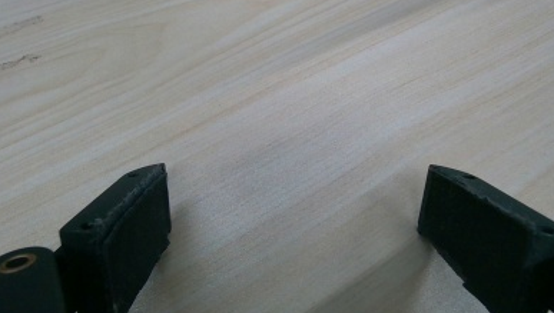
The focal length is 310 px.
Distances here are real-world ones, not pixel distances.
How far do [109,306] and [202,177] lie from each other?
0.208 ft

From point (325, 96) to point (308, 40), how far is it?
0.120 feet

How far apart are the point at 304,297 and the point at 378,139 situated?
0.069 meters

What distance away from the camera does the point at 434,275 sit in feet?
0.340

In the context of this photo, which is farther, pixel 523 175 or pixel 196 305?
pixel 523 175

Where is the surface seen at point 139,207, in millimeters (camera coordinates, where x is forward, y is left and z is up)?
(74, 33, -12)

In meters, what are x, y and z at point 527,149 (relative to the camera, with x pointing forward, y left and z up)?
(0.129, -0.102, 0.003)

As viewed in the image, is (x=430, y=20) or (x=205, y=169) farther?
(x=430, y=20)

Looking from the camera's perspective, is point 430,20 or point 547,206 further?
point 430,20

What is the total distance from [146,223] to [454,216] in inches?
3.14

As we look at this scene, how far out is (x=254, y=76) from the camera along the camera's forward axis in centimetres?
14.2

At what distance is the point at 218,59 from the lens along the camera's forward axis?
150 mm

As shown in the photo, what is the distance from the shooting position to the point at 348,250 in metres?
0.109

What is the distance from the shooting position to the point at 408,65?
145 mm

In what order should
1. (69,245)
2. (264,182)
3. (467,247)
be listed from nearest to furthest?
(69,245), (467,247), (264,182)

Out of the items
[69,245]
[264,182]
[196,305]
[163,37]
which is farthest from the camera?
[163,37]

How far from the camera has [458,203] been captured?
0.081 m

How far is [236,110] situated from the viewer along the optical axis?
135 mm

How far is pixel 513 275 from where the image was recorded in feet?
0.218

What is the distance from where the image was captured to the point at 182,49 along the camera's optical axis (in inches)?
6.02

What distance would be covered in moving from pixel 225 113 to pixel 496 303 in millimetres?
110

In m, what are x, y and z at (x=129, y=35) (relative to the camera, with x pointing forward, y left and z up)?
(0.158, 0.077, 0.063)

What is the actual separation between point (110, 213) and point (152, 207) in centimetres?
1.6
